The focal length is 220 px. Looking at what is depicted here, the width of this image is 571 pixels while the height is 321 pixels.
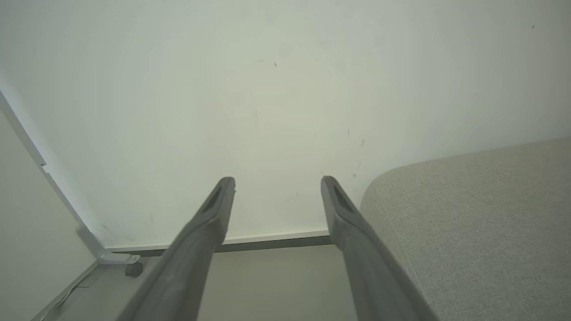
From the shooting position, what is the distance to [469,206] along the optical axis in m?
0.29

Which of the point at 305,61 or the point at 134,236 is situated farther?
the point at 134,236

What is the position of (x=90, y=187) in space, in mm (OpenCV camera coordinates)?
(-746, 41, 803)

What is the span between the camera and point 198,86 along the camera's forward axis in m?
0.57

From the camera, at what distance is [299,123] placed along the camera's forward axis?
57.8 cm

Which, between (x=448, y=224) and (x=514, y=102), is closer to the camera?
(x=448, y=224)

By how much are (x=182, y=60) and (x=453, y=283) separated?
68.8 cm

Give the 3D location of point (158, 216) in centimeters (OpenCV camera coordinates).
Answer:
(-48.4, 15.0, 81.3)

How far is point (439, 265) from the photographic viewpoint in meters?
0.25

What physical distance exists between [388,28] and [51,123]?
1051 millimetres

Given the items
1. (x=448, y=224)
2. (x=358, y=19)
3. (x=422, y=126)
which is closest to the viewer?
(x=448, y=224)

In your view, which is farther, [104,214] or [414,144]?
[104,214]

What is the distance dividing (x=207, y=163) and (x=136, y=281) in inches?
21.11

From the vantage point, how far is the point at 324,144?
1.947 feet

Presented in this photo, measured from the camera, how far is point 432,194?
0.34 m

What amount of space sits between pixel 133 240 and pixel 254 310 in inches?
25.04

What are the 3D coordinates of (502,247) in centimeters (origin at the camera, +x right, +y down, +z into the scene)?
(23.6, 7.7, 22.7)

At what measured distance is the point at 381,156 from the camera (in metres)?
0.58

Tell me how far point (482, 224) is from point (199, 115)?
643 millimetres

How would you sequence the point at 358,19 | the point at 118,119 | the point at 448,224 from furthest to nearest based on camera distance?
the point at 118,119
the point at 358,19
the point at 448,224

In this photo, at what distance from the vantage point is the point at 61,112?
672mm

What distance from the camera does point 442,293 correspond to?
225 millimetres

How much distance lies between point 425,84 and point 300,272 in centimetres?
61.4
